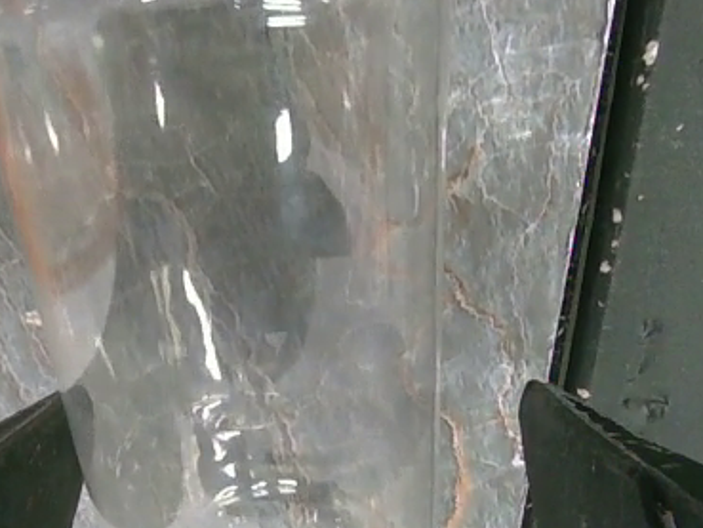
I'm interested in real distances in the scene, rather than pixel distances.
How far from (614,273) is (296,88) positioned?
77 mm

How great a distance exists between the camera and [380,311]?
0.521 feet

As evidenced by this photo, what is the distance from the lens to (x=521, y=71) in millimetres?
145

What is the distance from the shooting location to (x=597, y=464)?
4.20 inches

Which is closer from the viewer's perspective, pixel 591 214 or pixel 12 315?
pixel 591 214

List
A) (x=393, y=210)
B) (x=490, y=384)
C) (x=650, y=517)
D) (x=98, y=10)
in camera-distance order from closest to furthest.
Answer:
(x=650, y=517)
(x=98, y=10)
(x=393, y=210)
(x=490, y=384)

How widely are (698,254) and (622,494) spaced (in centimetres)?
7.8

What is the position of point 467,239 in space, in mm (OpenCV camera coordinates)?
(24, -5, 160)

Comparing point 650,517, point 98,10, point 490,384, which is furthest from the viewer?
point 490,384

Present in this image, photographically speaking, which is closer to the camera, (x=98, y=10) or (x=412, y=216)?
(x=98, y=10)

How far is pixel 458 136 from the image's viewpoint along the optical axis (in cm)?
15.1

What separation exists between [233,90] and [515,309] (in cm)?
7.7

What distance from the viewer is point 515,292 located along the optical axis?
0.165 metres

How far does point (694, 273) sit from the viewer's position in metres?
0.159

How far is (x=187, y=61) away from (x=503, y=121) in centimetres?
6.1

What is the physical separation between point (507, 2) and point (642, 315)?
0.072m

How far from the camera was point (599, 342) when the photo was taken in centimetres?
16.8

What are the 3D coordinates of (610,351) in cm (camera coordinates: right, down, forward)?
(5.8, 2.0, 16.9)

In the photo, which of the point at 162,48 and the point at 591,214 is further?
the point at 591,214

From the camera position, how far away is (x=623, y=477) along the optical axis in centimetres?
9.7

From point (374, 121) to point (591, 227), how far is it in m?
0.051

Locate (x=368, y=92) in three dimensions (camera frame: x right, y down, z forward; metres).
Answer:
(0.003, -0.032, 0.143)

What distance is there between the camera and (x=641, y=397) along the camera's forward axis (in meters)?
0.173
